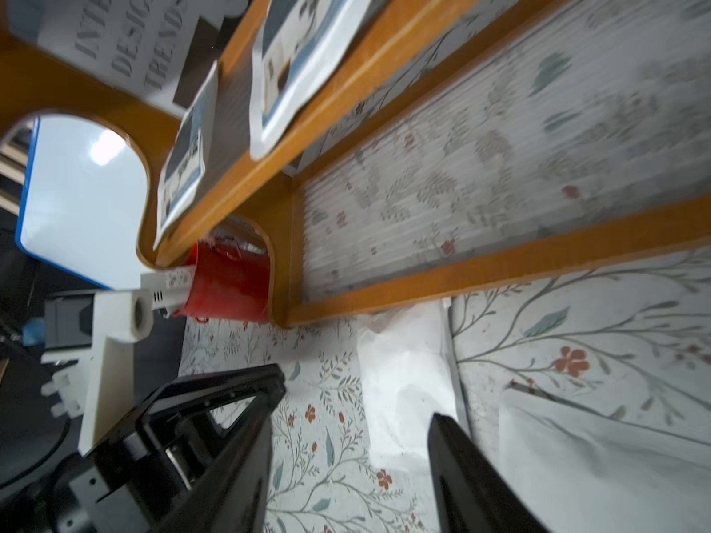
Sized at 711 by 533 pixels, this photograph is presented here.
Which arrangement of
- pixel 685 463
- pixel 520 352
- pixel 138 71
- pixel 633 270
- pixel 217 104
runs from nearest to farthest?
pixel 685 463 < pixel 633 270 < pixel 520 352 < pixel 217 104 < pixel 138 71

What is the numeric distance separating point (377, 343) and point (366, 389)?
0.040 metres

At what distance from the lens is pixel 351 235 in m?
0.327

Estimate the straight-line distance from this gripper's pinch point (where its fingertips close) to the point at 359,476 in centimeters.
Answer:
20.3

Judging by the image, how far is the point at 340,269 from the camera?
328 mm

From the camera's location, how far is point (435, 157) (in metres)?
0.268

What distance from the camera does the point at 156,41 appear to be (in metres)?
0.275

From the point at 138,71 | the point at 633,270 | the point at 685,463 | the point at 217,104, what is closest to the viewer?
the point at 685,463

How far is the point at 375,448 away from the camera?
253 millimetres

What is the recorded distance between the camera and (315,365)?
0.330 m

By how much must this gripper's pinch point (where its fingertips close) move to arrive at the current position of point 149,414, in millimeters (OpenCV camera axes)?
(-112, 26, 66)

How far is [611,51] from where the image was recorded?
185mm

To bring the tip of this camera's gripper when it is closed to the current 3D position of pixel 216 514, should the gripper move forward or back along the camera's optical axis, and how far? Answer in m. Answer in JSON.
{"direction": "back", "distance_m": 0.035}

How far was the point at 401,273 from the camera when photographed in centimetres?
27.1

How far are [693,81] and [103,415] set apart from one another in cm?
36.1

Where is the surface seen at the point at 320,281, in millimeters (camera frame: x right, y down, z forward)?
(-41, 16, 349)

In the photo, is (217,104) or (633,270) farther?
(217,104)

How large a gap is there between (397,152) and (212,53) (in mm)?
212

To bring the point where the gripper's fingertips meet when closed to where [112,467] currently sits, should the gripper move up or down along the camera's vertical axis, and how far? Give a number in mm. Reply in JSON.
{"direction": "down", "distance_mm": 47}

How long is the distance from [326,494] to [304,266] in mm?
222

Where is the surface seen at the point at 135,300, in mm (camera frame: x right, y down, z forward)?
(-136, 20, 184)

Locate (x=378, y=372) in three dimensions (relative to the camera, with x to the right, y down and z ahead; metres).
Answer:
(0.020, 0.085, 0.257)

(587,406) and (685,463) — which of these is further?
(587,406)

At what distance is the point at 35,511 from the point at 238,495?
0.177 metres

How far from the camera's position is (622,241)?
0.495ft

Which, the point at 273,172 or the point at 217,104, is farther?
the point at 217,104
